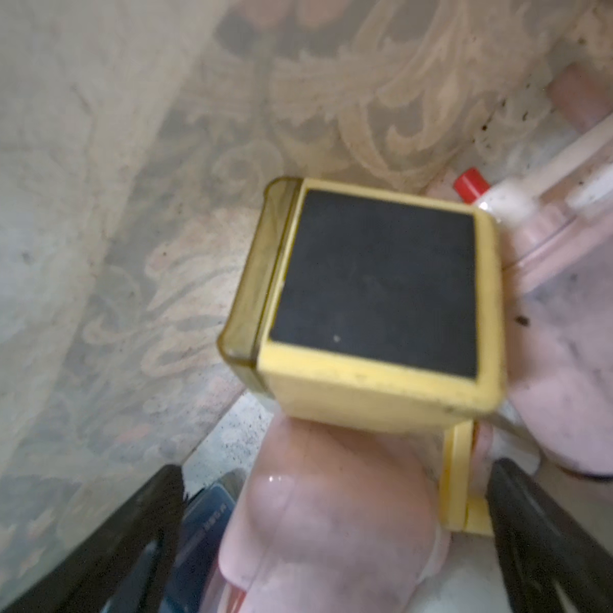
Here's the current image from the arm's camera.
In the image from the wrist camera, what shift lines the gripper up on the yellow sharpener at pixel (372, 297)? For the TCP to aim directly at the yellow sharpener at pixel (372, 297), the required in-plane correction is 0.8 centimetres right and 5.6 centimetres up.
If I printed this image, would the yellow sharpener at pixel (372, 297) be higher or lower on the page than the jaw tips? In the image, the yellow sharpener at pixel (372, 297) appears higher than the jaw tips.
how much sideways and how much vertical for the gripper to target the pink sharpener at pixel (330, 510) To face the pink sharpener at pixel (330, 510) head-on, the hand should translate 0.1 centimetres left and 2.4 centimetres down.
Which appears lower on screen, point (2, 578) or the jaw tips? In the 2D image, point (2, 578) appears lower than the jaw tips.
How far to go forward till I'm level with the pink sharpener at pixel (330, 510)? The along-axis distance from the fingertips to the pink sharpener at pixel (330, 510) works out to 1.0 centimetres.
